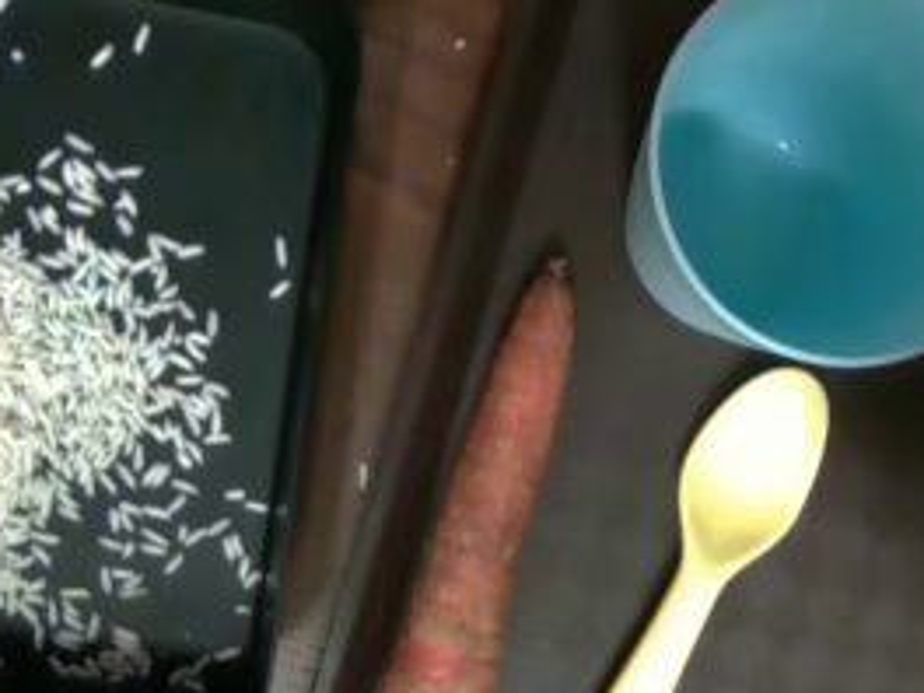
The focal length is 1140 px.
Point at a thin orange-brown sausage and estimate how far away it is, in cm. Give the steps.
Pixel: (442, 684)
Endpoints: (443, 512), (524, 533)
Apparent size = sqrt((524 - 443)^2 + (533 - 512)^2) = 84 px
True size: about 2.0 cm
Depth = focal length * true size / apparent size = 1140 * 2.0 / 84 = 27.1 cm
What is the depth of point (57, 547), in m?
0.277
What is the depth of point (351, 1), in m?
0.280
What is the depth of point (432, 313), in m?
0.284
